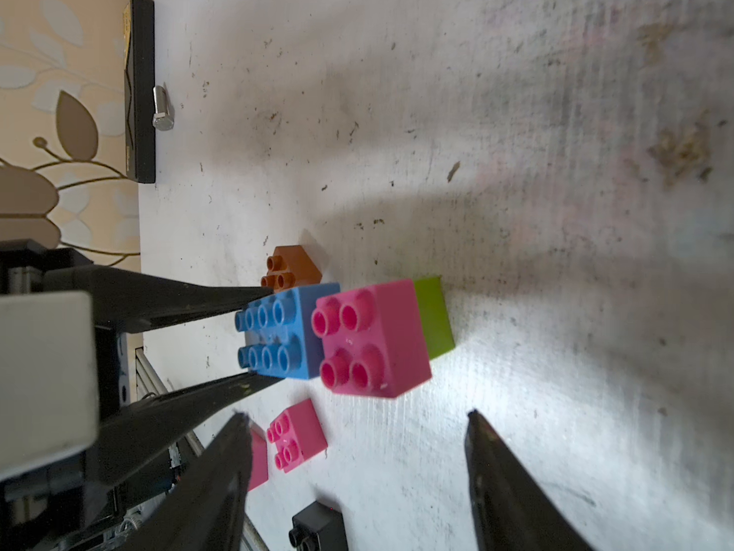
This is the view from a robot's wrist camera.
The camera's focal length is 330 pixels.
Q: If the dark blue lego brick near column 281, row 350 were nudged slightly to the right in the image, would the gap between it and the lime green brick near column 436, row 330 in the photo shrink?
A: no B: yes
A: B
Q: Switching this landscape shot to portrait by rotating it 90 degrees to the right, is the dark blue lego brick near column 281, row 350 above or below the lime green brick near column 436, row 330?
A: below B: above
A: B
